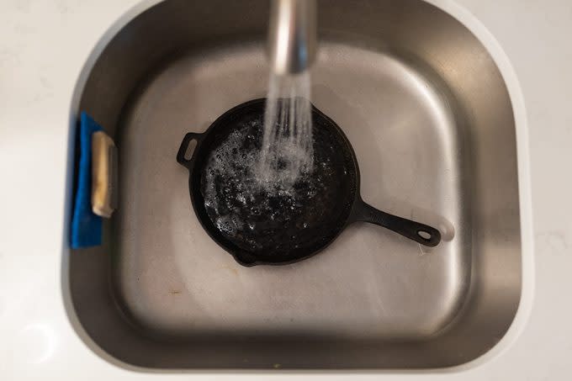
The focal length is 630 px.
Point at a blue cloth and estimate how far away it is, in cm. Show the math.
Position in the image: (83, 192)
Edges: (83, 246), (85, 113)
Apparent span = sqrt((85 - 83)^2 + (246 - 113)^2) = 133 px
True span ≈ 16.7 cm
Distance from the camera = focal length * true span / apparent span = 630 * 16.7 / 133 = 79.1 cm
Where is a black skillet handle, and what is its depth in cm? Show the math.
Position in the image: (397, 224)
Edges: (354, 208), (440, 240)
Apparent span = sqrt((440 - 354)^2 + (240 - 208)^2) = 92 px
True span ≈ 13.0 cm
Distance from the camera = focal length * true span / apparent span = 630 * 13.0 / 92 = 89.0 cm
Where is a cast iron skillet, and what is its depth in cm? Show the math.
Position in the image: (275, 214)
Edges: (177, 159), (439, 235)
Apparent span = sqrt((439 - 177)^2 + (235 - 159)^2) = 273 px
True span ≈ 39.3 cm
Distance from the camera = focal length * true span / apparent span = 630 * 39.3 / 273 = 90.7 cm
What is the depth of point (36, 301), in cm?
75.6
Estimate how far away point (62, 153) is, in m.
0.773
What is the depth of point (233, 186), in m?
0.911
